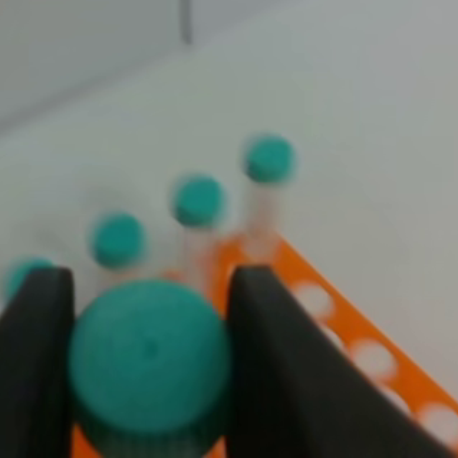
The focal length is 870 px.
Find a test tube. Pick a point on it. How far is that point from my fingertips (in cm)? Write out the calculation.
Where the fingertips would meet: at (152, 331), depth ~ 12.4 cm
Test tube: at (147, 358), depth ~ 10.7 cm
Forward = object depth - fingertip depth = 10.7 - 12.4 = -1.7 cm
Right of the fingertips ~ -0.1 cm
Down from the fingertips ~ -0.1 cm
Straight-line distance = sqrt(forward**2 + right**2 + down**2) = sqrt((-1.7)**2 + (-0.1)**2 + (-0.1)**2) = 1.7 cm
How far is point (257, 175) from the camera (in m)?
0.348
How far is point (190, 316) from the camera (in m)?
0.111
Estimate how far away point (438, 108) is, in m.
0.532
